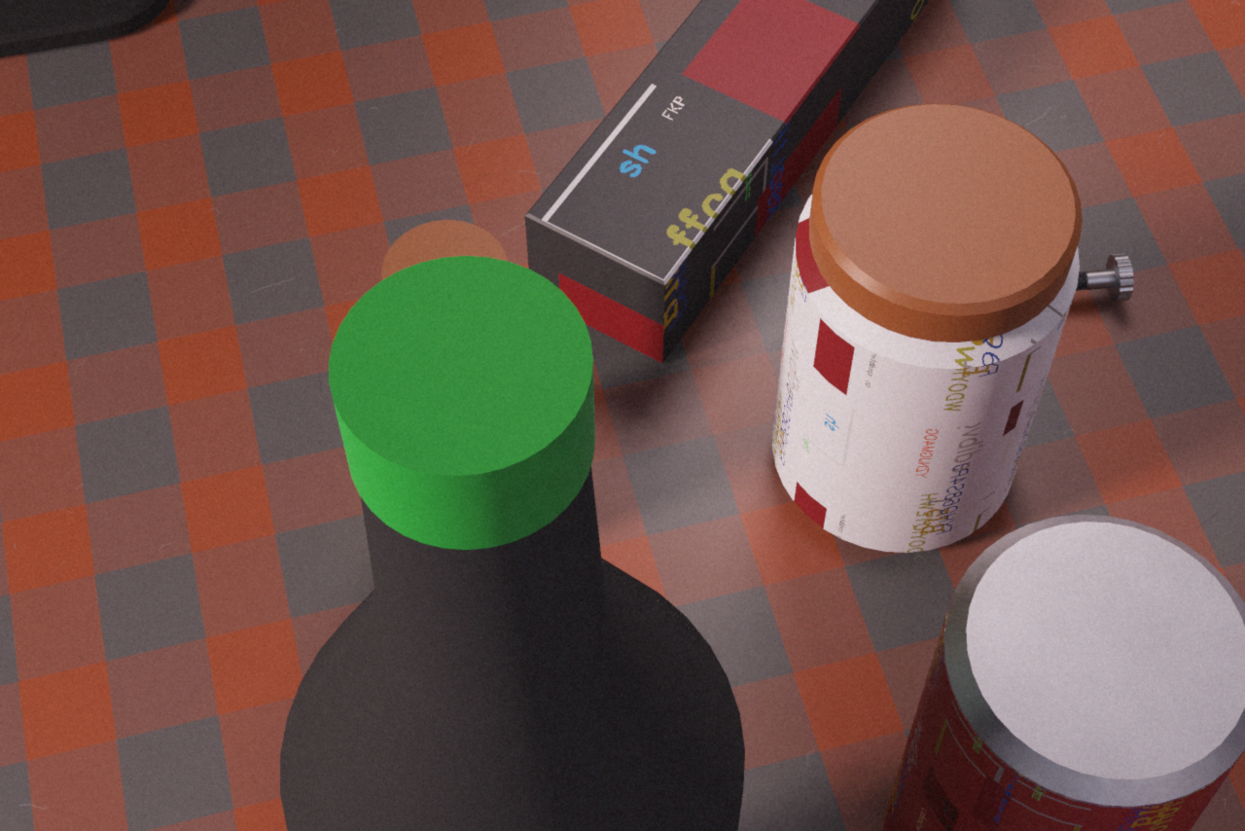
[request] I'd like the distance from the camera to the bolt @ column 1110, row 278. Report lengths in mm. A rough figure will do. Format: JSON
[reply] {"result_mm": 587}
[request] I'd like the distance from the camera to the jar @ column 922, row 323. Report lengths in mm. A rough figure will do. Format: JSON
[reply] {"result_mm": 454}
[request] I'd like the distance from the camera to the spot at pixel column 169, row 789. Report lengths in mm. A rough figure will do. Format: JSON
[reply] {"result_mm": 511}
